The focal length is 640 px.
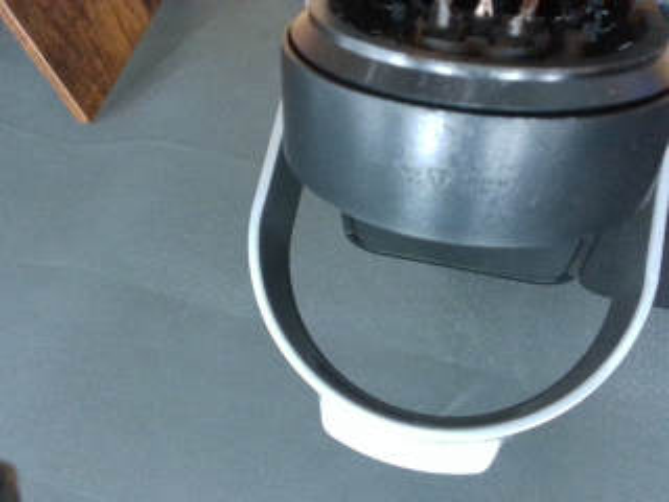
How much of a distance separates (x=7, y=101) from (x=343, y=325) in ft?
1.286

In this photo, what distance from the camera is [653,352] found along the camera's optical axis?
1.347 ft

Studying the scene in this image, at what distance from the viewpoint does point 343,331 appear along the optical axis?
1.438ft

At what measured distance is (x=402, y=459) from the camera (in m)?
0.187

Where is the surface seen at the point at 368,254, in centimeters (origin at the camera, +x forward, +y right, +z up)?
(46.8, 1.7, -0.3)

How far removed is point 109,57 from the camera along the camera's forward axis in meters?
0.588

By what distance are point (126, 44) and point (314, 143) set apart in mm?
516

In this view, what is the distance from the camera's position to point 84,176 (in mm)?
530

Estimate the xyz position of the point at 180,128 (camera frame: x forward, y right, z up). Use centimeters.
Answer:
(53.8, -13.8, 10.2)

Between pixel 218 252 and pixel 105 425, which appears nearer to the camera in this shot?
pixel 105 425

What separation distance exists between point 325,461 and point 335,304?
0.352 ft

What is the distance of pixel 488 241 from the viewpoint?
0.149 metres

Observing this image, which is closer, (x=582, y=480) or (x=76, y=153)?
(x=582, y=480)

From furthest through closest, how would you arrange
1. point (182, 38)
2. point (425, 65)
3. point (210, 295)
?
point (182, 38) > point (210, 295) > point (425, 65)

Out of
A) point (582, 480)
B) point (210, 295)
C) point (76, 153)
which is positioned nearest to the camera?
point (582, 480)

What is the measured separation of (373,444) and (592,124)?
0.108 metres

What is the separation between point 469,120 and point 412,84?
0.57 inches

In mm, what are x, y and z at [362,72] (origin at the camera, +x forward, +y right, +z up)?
(143, 4, 40)

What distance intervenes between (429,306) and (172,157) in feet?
0.801

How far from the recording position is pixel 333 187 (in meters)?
0.159

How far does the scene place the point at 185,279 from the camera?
463 millimetres

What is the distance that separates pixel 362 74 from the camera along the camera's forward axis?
143mm
